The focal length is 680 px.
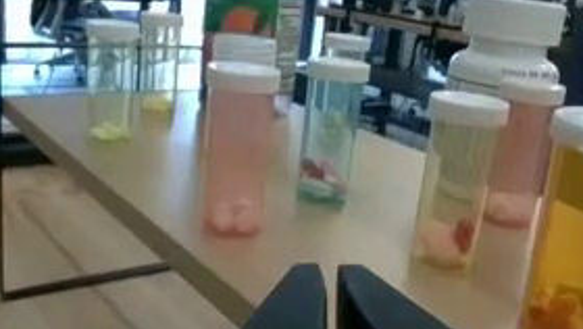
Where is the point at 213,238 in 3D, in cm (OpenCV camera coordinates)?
(-2.9, 2.7, 24.6)

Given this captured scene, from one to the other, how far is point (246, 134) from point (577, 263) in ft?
0.372

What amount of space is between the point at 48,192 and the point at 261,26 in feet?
1.171

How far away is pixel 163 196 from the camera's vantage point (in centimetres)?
28.1

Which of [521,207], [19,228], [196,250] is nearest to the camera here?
[196,250]

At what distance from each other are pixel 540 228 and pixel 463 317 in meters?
0.036

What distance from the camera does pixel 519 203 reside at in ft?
0.956

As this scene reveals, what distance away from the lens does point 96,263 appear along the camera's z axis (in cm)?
53.5

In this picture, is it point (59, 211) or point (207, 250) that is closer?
point (207, 250)

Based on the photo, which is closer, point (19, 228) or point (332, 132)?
point (332, 132)

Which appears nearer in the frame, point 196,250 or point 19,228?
point 196,250

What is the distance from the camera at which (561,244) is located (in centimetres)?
19.2

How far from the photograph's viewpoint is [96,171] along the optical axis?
0.304m

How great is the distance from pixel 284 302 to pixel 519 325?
0.464 feet

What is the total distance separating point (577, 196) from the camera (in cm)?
18.4

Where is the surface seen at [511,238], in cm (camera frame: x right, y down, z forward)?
(9.0, 3.1, 28.0)

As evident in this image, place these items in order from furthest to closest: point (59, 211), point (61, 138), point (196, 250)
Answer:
point (59, 211) → point (61, 138) → point (196, 250)

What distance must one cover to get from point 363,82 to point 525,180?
0.083 meters

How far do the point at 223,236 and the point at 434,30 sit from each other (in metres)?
3.318

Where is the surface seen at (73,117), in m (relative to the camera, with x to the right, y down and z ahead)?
(-0.125, -0.027, 0.387)

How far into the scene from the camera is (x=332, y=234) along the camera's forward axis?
263mm

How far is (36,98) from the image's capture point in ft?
1.390

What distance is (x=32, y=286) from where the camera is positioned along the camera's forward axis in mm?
486
